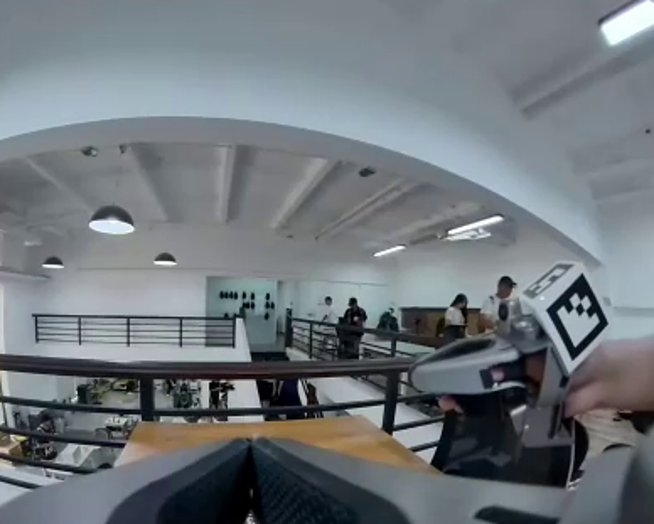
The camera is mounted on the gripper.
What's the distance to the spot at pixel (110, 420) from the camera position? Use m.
Looks like 4.21 meters.
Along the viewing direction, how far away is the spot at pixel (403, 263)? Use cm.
About 807 centimeters.
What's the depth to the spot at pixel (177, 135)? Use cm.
It's about 115 centimeters away.
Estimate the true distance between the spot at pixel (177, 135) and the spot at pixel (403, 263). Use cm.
They're about 760 centimeters apart.
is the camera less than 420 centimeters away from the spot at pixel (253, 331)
no
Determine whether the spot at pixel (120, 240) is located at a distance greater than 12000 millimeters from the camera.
no
